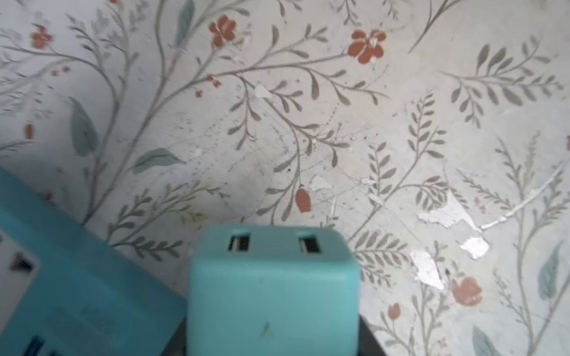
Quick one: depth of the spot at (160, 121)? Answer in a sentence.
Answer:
The spot at (160, 121) is at a depth of 6.4 inches.
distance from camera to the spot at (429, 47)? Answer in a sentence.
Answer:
The distance between the lens and the spot at (429, 47) is 6.2 inches.
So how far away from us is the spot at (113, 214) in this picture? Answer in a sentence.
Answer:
The distance between the lens and the spot at (113, 214) is 6.3 inches.
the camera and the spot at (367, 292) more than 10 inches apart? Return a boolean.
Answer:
false
